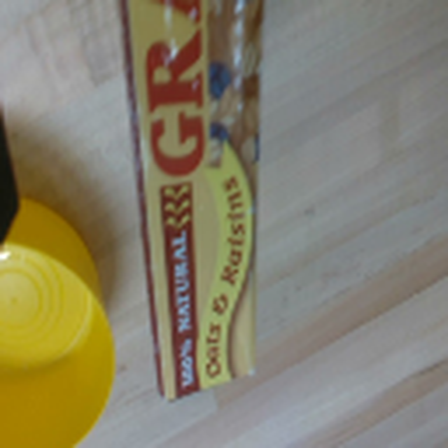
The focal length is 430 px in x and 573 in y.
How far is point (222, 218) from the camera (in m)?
0.131
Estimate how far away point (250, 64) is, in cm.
11.3
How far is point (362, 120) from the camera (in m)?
0.276
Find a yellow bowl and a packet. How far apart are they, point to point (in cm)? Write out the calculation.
Yellow bowl: pixel (57, 355), depth ≈ 28.7 cm
Packet: pixel (194, 64), depth ≈ 10.9 cm
Offset in the image plane ≈ 14.0 cm
Depth offset = 28.7 - 10.9 = 17.8 cm
Distance = sqrt(offset in the image plane^2 + depth offset^2) = sqrt(14.0^2 + 17.8^2) = 22.6 cm
